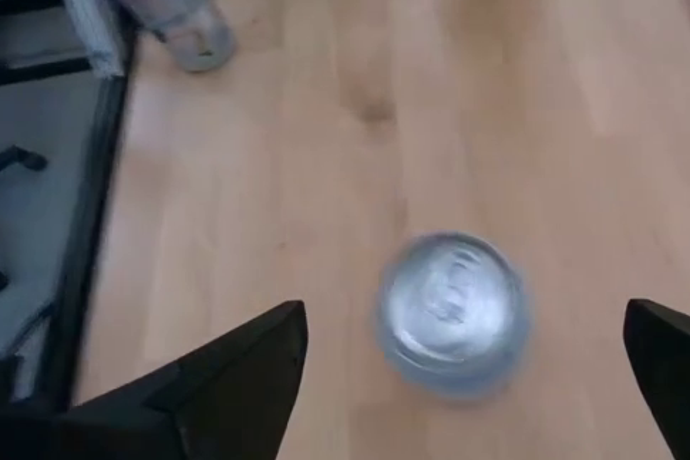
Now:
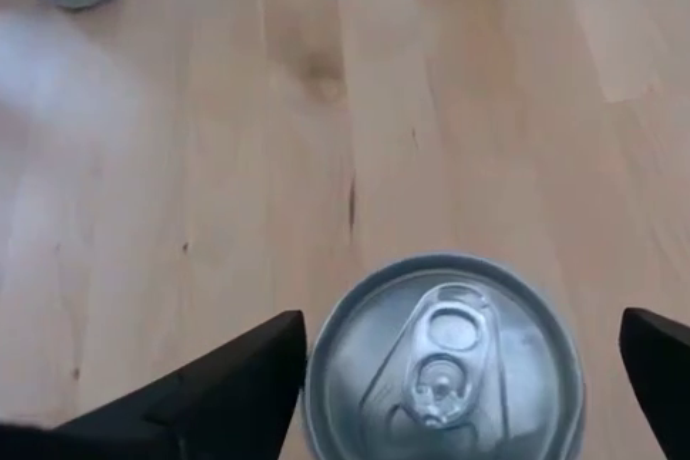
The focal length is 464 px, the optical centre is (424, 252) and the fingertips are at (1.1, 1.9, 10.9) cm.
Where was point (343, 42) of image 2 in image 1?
[395, 92]
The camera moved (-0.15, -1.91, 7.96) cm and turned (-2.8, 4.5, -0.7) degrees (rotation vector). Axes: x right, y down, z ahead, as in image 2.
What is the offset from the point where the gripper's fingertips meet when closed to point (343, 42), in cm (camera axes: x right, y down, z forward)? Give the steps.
Match in image 1: (395, 92)
Lens distortion: small
Corrected for the turn = (395, 92) rotated by (2.8, -4.5, 0.7) degrees = (359, 64)
Parallax in y = 64 - 42 = 22 px
Pixels from centre = 64 - 252 = -188 px
Depth = (focal length × move down - pixels from centre × move ahead) / parallax = (464 × (-1.91) - (-188) × 7.96) / 22 = (-886.24 - (-1496.48)) / 22 = 610.24 / 22 = 27.7 cm
Right of the camera = (x - centre x) × depth / focal length = (343 - 424) × 27.7 / 464 = -4.8 cm
Down from the camera = (y - centre y) × depth / focal length = (42 - 252) × 27.7 / 464 = -12.5 cm
Offset = (right, down, depth) - fingertips = (-4.8, -12.5, 27.7) - (1.1, 1.9, 10.9) = (-5.9, -14.4, 16.8) cm
Between the fingers? no
